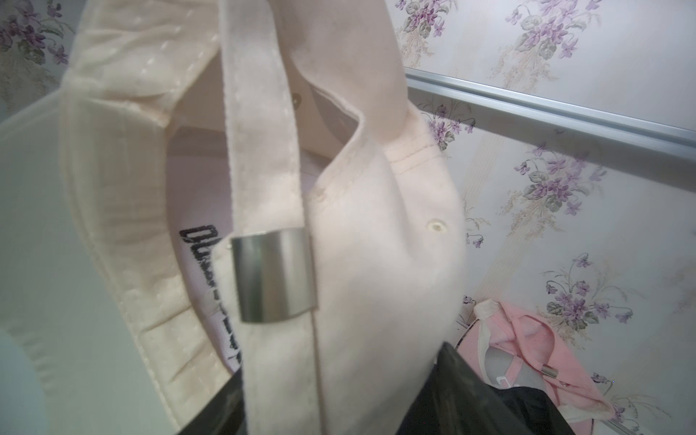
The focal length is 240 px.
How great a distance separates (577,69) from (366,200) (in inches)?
19.52

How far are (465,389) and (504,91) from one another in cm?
44.9

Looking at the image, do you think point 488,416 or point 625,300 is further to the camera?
point 625,300

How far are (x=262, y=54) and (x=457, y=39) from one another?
51.1 centimetres

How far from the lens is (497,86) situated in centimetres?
43.2

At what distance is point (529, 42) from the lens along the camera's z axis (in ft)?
1.308

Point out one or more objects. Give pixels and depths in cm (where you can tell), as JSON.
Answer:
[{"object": "metal buckle", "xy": [273, 276]}, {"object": "strap", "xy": [260, 132], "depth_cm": 7.1}]

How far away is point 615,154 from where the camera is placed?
36.9 cm

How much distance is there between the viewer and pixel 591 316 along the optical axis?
419 mm

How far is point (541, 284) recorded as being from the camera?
450mm

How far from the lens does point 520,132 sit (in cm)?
42.8

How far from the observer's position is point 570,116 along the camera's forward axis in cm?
35.4

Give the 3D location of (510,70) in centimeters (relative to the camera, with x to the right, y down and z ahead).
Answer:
(27.5, -23.3, 41.9)

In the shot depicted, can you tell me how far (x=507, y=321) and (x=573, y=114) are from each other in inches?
13.15

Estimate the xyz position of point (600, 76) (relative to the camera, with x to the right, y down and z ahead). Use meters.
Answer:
(0.373, -0.194, 0.362)

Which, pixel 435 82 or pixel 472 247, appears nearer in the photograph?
pixel 435 82

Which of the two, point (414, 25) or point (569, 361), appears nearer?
point (569, 361)

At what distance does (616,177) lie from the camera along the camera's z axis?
37.3 cm
